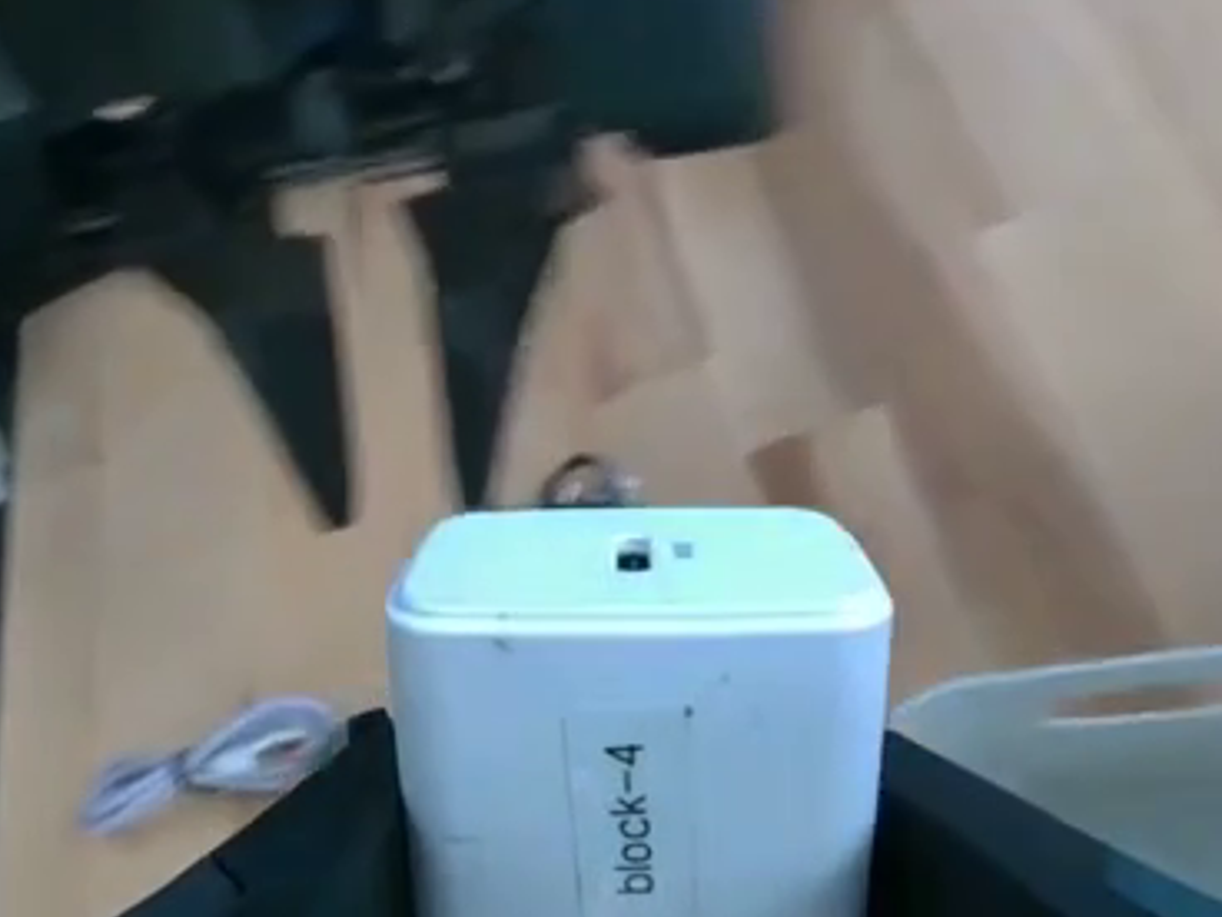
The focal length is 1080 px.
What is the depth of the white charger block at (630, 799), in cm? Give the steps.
Actual size ≈ 3.7 cm
Opposite edges: (406, 799), (874, 799)
Size in pixels = 874 - 406 = 468 px
Depth = focal length * actual size / size in pixels = 1080 * 3.7 / 468 = 8.5 cm
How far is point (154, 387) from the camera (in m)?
0.478
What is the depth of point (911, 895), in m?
0.085
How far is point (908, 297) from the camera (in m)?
0.346
